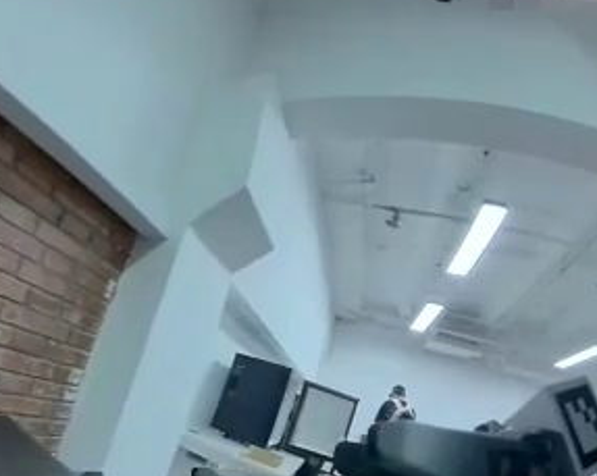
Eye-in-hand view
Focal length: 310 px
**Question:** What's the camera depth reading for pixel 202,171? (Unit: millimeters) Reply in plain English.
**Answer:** It's 1032 millimeters away.

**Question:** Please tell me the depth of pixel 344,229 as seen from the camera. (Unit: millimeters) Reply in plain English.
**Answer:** It's 3760 millimeters away.

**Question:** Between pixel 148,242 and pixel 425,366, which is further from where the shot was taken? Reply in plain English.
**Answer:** Pixel 425,366 lies farther out.

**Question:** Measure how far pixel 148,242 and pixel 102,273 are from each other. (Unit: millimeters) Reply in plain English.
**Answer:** It comes to 187 millimeters.

